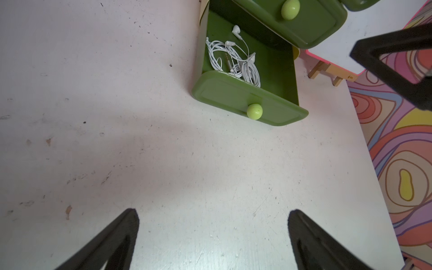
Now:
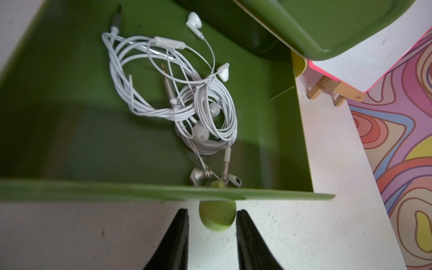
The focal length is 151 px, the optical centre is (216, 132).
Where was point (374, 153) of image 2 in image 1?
[369, 126]
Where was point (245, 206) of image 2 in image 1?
[264, 128]
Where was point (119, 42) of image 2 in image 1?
[209, 44]
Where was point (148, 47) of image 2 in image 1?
[219, 45]
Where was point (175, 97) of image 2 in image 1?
[232, 68]
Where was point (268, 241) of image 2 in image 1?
[277, 148]
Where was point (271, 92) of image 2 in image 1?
[279, 69]
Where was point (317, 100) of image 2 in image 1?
[316, 79]
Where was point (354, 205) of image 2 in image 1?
[341, 153]
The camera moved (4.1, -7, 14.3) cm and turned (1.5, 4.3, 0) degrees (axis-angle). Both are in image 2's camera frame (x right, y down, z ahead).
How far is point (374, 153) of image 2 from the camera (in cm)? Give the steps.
Match in image 1: (369, 126)
Lens distortion: small
Without the rotation = (369, 126) rotated by (-1.5, -4.3, 0) degrees = (348, 130)
Shift in x = 348 - 374 = -26 px
Pixels from centre = 348 - 216 = 132 px
Depth = (focal length * move right - pixels from centre * move ahead) / shift = (151 * 4.1 - 132 * 14.3) / (-26) = (619.1 - 1887.6) / (-26) = -1268.5 / (-26) = 48.8 cm
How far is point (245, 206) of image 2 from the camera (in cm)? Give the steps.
Match in image 1: (264, 128)
Lens distortion: small, but non-square pixels can throw off triangulation
Estimated depth: about 15.5 cm
